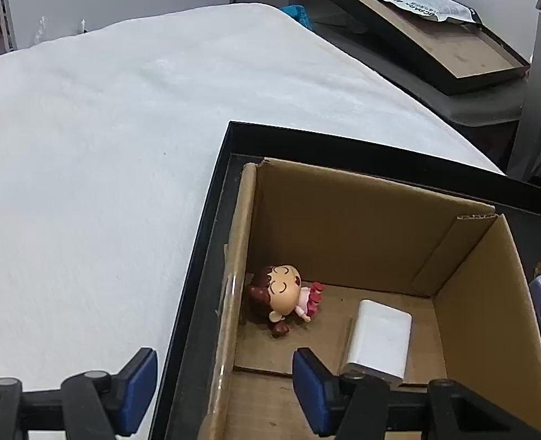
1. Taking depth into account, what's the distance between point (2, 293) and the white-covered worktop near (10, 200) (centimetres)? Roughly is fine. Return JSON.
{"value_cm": 9}
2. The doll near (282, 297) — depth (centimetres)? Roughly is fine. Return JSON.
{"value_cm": 22}
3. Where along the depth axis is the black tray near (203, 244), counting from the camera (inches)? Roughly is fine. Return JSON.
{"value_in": 10}
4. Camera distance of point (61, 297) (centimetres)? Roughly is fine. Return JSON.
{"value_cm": 24}
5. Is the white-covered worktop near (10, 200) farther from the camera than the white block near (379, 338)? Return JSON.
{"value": true}
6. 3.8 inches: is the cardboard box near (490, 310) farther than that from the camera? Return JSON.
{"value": true}
